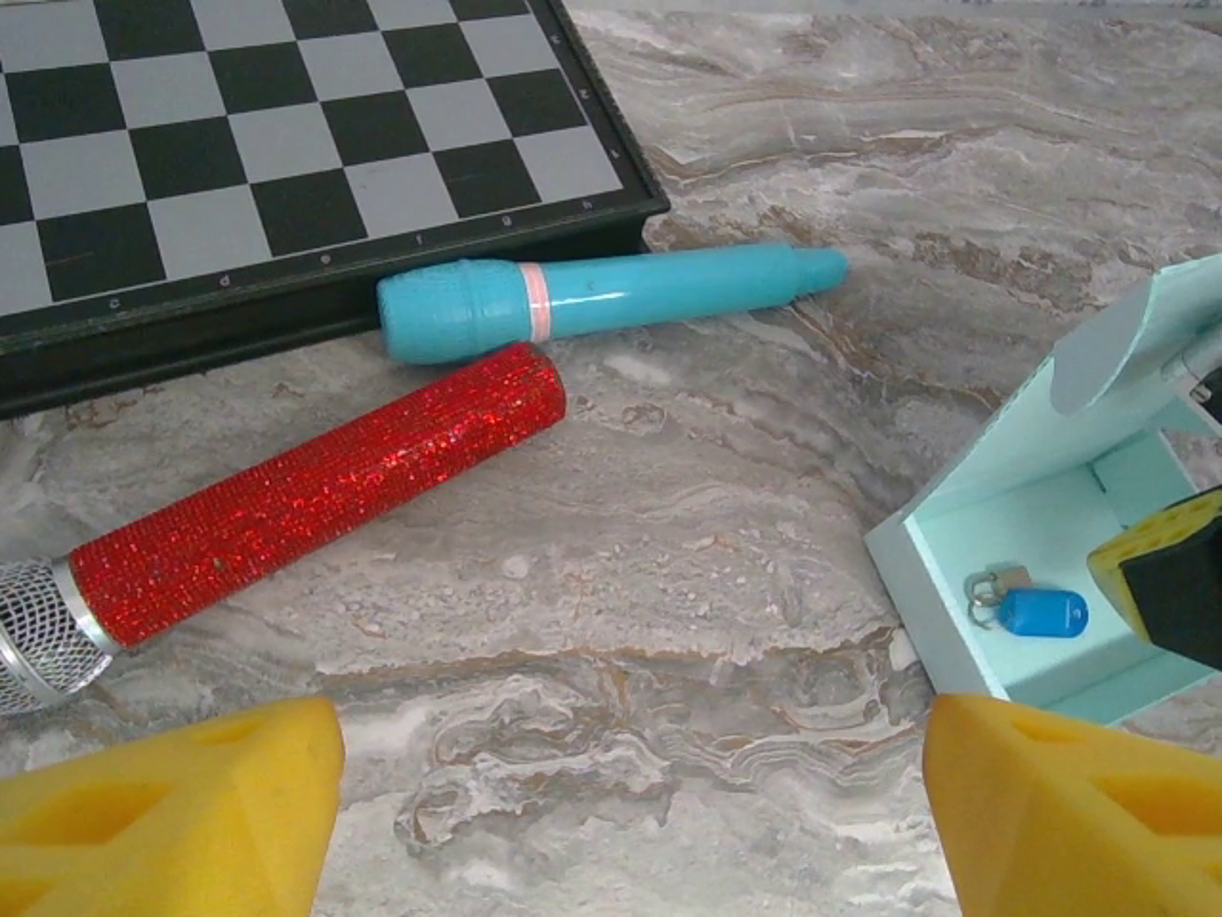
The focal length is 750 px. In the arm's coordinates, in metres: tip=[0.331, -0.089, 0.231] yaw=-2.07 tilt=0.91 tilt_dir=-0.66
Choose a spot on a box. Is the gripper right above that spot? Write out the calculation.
Box: pixel (1041, 526)
Spot straight below the gripper: (519, 794)
Error right in the image ≈ 0.254 m
Error up in the image ≈ 0.126 m
Image right, in the arm's axes = (cos(yaw), sin(yaw)) = (cos(-2.07), sin(-2.07)) = (-0.479, -0.878)
Image up, in the arm's axes = (-sin(yaw), cos(yaw)) = (0.878, -0.479)
Move = error right × image right + error up × image up = 0.254 × (-0.479, -0.878) + 0.126 × (0.878, -0.479) = (-0.011, -0.283) m
Goal = tip + move = (0.331, -0.089) + (-0.011, -0.283) = (0.320, -0.372) m
Distance to move = √((-0.011)² + (-0.283)²) = 0.283 m
Lined up (within 0.02 m)? 0.283 ≥ 0.02, so no
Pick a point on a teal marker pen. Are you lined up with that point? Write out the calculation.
Teal marker pen: pixel (611, 295)
Spot straight below the gripper: (519, 794)
Error right in the image ≈ 0.026 m
Error up in the image ≈ 0.207 m
Image right, in the arm's axes = (cos(yaw), sin(yaw)) = (cos(-2.07), sin(-2.07)) = (-0.479, -0.878)
Image up, in the arm's axes = (-sin(yaw), cos(yaw)) = (0.878, -0.479)
Move = error right × image right + error up × image up = 0.026 × (-0.479, -0.878) + 0.207 × (0.878, -0.479) = (0.169, -0.122) m
Goal = tip + move = (0.331, -0.089) + (0.169, -0.122) = (0.500, -0.211) m
Distance to move = √(0.169² + (-0.122)²) = 0.208 m
Lined up (within 0.02 m)? 0.208 ≥ 0.02, so no
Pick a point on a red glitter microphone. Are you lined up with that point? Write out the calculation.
Red glitter microphone: pixel (316, 497)
Spot straight below the gripper: (519, 794)
Error right in the image ≈ -0.083 m
Error up in the image ≈ 0.097 m
Image right, in the arm's axes = (cos(yaw), sin(yaw)) = (cos(-2.07), sin(-2.07)) = (-0.479, -0.878)
Image up, in the arm's axes = (-sin(yaw), cos(yaw)) = (0.878, -0.479)
Move = error right × image right + error up × image up = -0.083 × (-0.479, -0.878) + 0.097 × (0.878, -0.479) = (0.125, 0.026) m
Goal = tip + move = (0.331, -0.089) + (0.125, 0.026) = (0.456, -0.063) m
Distance to move = √(0.125² + 0.026²) = 0.128 m
Lined up (within 0.02 m)? 0.128 ≥ 0.02, so no
